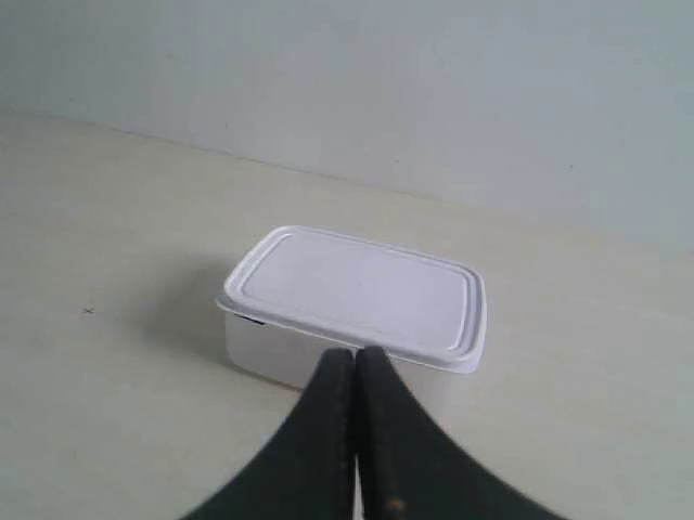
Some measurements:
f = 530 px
[request] Locate a white container and estimate the distance from the camera (mm).
[reply] (358, 298), 379 mm
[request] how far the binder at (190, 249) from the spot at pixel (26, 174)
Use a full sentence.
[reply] I can't find the binder in this picture.
